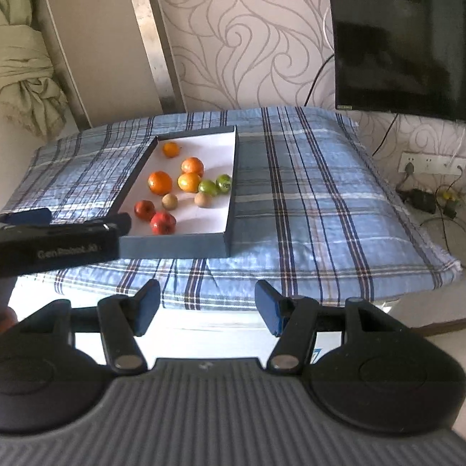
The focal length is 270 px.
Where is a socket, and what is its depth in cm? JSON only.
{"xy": [429, 164], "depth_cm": 72.3}
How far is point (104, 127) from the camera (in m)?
0.699
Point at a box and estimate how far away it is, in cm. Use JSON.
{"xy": [202, 235], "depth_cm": 29.8}
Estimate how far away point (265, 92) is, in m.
0.726
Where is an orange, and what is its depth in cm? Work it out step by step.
Pixel: (160, 183)
Opposite edges: (149, 188), (170, 178)
Span in the image = √((170 - 149)² + (188 - 178)²) = 23 px
Real span ≈ 3.8 cm
Depth = focal length · real span / span in the image = 270 · 3.8 / 23 = 44.6 cm
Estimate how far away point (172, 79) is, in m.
0.699
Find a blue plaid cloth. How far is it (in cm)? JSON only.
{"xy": [321, 227], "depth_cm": 32.5}
